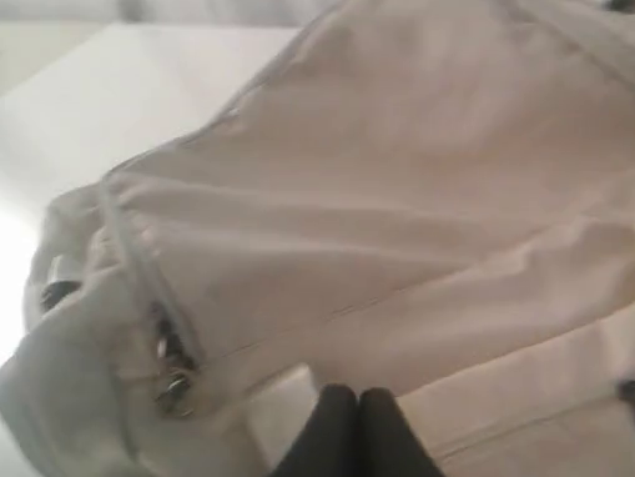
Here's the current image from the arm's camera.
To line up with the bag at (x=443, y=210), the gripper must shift right.
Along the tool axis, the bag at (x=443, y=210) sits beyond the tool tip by 28.1 centimetres.
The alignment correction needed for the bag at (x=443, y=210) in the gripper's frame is 5.9 centimetres to the right and 3.0 centimetres down.
